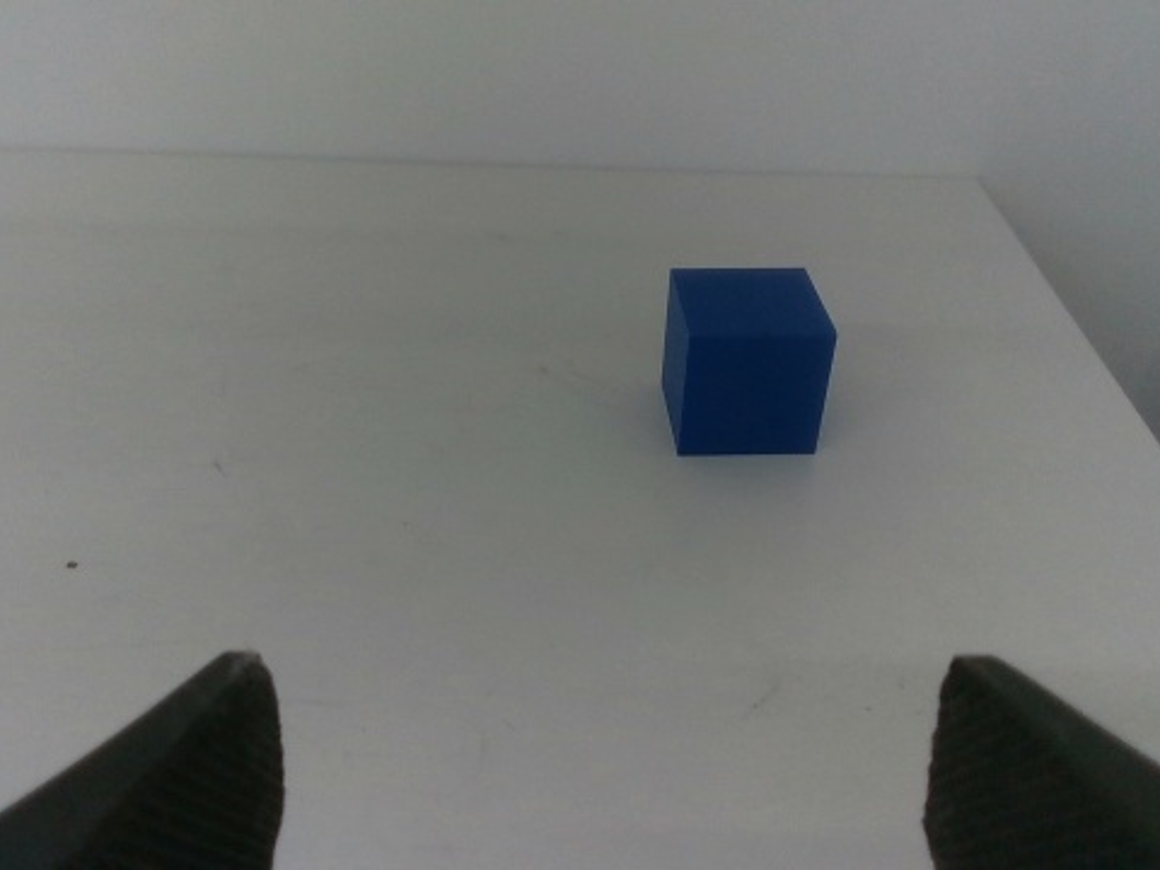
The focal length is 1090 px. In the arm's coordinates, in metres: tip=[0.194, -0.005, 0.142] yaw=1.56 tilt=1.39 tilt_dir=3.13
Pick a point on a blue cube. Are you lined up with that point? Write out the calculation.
Blue cube: at (747, 358)
Going straight down, the gripper lands: below the image
Gap right in the image ≈ 0.061 m
Gap up in the image ≈ 0.253 m
Image right, in the arm's axes = (cos(yaw), sin(yaw)) = (cos(1.56), sin(1.56)) = (0.011, 1.000)
Image up, in the arm's axes = (-sin(yaw), cos(yaw)) = (-1.000, 0.011)
Move = gap right × image right + gap up × image up = 0.061 × (0.011, 1.000) + 0.253 × (-1.000, 0.011) = (-0.252, 0.064) m
Target = tip + move = (0.194, -0.005) + (-0.252, 0.064) = (-0.058, 0.059) m
Distance to move = √((-0.252)² + 0.064²) = 0.260 m
Lined up (within 0.02 m)? 0.260 ≥ 0.02, so no
